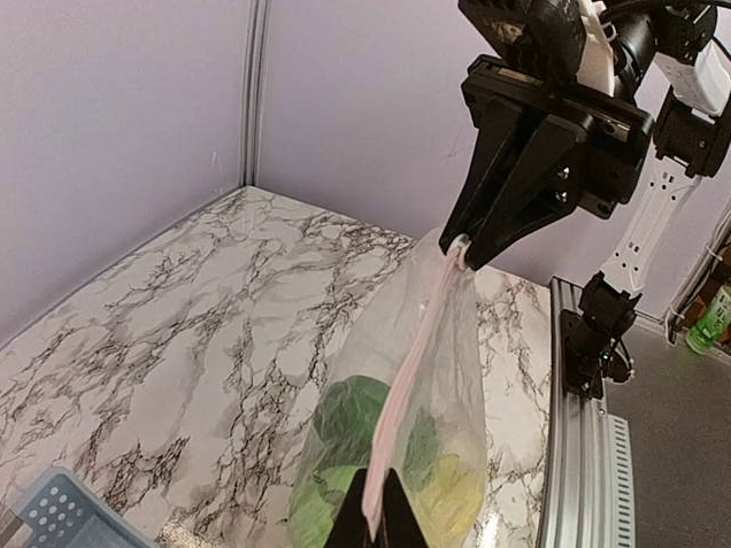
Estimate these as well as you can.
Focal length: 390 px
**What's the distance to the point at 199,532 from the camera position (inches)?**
11.0 inches or so.

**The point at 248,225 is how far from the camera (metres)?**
0.719 metres or so.

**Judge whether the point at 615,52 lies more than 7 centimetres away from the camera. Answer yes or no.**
yes

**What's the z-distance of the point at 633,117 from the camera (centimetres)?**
Roughly 13.6 centimetres.

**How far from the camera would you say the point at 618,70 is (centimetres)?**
15.8 centimetres, roughly.

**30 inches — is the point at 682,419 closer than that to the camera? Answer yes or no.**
yes

